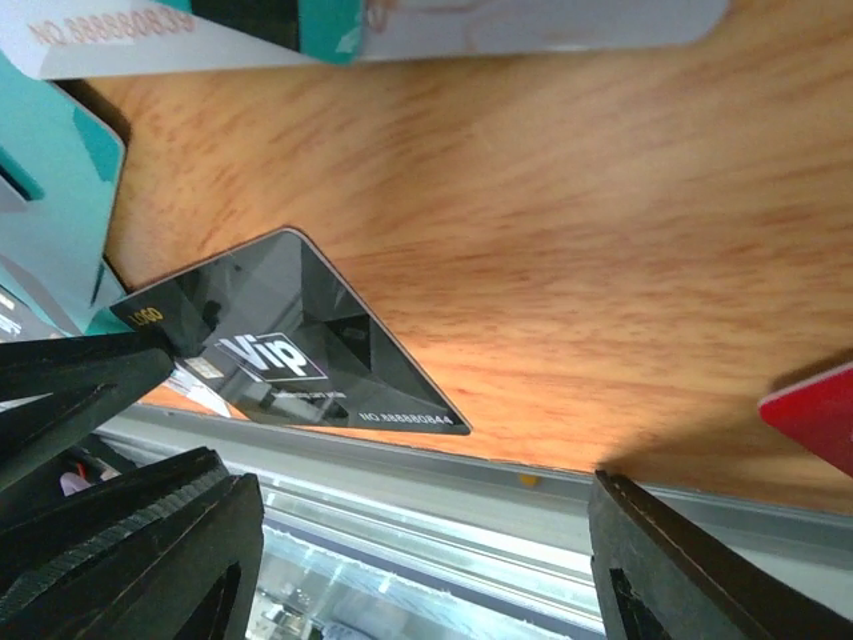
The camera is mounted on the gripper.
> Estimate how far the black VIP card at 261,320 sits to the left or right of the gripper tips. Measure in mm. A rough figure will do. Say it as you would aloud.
Thirty-three millimetres left
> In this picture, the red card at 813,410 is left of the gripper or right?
Right
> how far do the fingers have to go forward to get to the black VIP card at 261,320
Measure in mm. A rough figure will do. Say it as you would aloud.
Twenty-three millimetres
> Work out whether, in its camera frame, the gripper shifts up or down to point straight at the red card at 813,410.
Up
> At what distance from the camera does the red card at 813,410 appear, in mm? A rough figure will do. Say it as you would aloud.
Fifty-eight millimetres
